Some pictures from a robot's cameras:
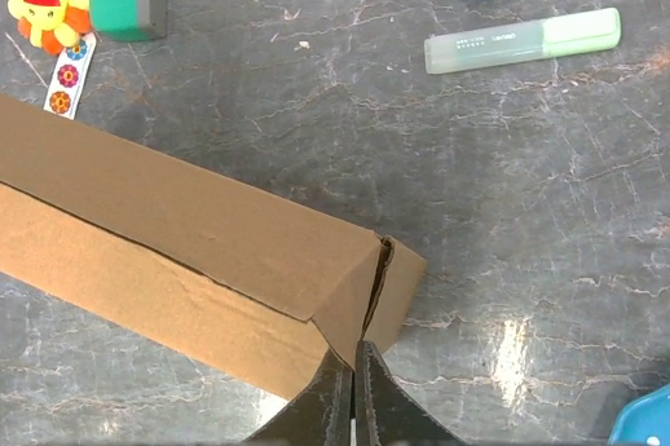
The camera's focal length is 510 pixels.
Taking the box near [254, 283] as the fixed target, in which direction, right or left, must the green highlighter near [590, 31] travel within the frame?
Left.
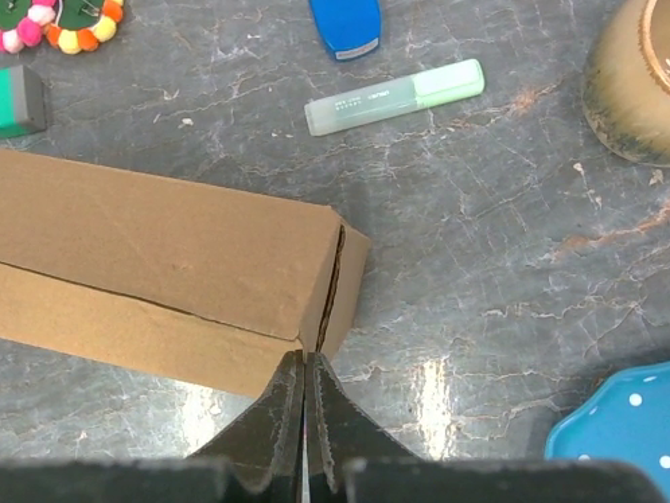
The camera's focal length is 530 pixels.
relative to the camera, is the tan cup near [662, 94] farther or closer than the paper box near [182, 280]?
Farther.
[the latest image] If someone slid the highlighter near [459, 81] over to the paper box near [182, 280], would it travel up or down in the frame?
Down.
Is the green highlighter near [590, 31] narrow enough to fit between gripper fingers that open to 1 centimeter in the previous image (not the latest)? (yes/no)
No.
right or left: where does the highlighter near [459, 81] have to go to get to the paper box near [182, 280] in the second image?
Left.
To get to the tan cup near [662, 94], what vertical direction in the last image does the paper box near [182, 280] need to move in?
Up.
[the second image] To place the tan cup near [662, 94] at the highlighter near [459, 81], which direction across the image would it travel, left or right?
Left.
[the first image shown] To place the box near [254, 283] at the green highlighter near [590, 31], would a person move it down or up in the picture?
Up.
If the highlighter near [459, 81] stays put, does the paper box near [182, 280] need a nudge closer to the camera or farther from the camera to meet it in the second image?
Farther.
